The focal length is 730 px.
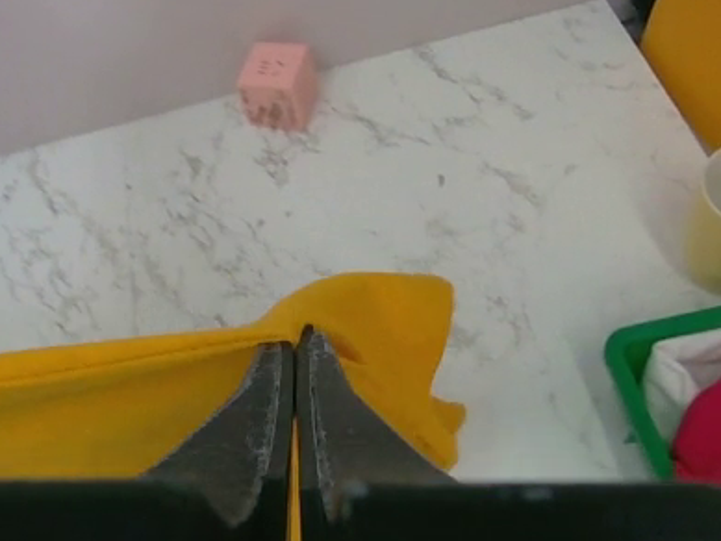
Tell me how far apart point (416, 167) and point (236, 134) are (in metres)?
0.187

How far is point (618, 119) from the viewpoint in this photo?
671 mm

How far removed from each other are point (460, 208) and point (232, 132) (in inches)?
9.63

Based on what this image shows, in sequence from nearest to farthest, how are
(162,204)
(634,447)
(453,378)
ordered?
(634,447) < (453,378) < (162,204)

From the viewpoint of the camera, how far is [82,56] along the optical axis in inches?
26.27

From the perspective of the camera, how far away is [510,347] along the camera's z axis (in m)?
0.571

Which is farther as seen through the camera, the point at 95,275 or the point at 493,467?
the point at 95,275

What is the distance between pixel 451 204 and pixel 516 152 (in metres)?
0.081

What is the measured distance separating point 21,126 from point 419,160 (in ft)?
1.347

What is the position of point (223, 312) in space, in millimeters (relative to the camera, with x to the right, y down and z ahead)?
(-118, 35, 616)

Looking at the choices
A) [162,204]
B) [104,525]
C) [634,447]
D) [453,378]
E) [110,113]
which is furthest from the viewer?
[110,113]

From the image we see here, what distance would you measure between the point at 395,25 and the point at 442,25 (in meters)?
0.049

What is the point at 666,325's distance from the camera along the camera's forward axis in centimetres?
50.0

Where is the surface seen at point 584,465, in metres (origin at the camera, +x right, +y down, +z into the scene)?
(0.155, 0.136, 0.521)

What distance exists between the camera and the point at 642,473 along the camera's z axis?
514mm

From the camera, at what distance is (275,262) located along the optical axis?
63.6 cm

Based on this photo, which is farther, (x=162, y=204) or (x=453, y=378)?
(x=162, y=204)

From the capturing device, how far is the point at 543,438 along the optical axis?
53.3 cm

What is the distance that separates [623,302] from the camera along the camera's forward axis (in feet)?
1.900

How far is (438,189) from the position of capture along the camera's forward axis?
0.655 meters

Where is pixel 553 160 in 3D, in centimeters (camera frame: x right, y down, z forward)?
(17.1, -9.9, 65.6)

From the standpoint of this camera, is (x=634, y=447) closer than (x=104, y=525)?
No

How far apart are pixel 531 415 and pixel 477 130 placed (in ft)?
0.905
